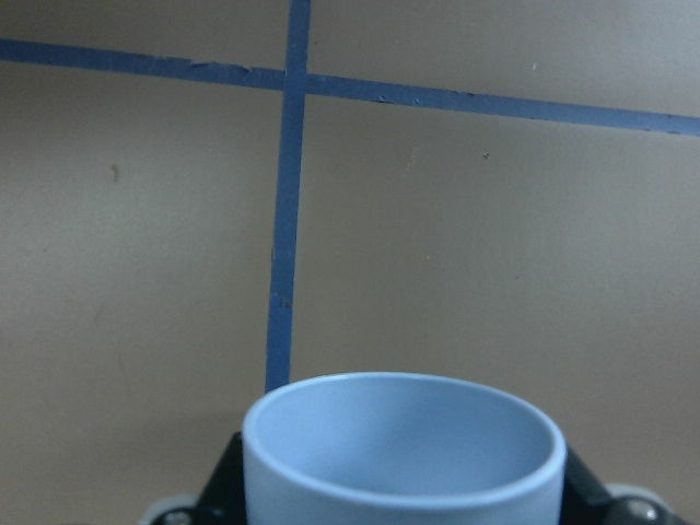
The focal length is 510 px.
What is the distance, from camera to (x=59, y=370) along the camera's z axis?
200 millimetres

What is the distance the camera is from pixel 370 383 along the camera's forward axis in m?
0.185

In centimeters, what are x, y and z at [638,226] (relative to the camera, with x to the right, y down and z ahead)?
(13.8, -1.8, 24.3)

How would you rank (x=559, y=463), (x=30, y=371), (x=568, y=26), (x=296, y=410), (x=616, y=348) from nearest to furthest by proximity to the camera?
(x=559, y=463) < (x=296, y=410) < (x=30, y=371) < (x=616, y=348) < (x=568, y=26)

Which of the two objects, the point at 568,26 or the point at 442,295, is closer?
the point at 442,295

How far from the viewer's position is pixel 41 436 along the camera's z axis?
0.195 m

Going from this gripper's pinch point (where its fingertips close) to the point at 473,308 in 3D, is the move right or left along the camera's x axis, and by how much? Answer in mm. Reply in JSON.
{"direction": "right", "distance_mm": 42}

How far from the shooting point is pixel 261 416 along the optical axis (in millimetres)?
158

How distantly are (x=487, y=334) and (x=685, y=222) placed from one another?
11.7 centimetres

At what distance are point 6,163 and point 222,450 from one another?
0.147 metres

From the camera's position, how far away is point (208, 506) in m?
0.108

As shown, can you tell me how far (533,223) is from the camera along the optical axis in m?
0.236

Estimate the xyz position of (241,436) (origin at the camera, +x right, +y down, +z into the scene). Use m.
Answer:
(-0.032, 0.051, 0.148)

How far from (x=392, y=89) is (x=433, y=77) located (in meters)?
0.021

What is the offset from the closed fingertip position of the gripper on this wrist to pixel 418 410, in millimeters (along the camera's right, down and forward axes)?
(11, -6, 17)

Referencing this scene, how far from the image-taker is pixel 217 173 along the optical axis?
0.219m

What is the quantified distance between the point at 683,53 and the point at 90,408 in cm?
32.7

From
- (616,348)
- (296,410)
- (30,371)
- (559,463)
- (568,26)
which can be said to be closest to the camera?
(559,463)

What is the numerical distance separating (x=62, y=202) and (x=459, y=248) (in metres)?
0.170

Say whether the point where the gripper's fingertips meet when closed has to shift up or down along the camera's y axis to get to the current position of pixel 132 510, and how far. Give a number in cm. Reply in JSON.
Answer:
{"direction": "down", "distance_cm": 3.8}

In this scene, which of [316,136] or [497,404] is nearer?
[497,404]

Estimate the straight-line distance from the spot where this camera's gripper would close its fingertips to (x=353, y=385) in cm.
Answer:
2.9

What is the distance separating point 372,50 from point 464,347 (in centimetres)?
14.2

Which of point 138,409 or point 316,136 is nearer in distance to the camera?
point 138,409

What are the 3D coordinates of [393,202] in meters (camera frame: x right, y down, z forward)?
(0.019, -0.028, 0.228)

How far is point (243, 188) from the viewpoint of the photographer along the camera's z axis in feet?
0.720

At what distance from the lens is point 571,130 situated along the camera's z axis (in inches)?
9.67
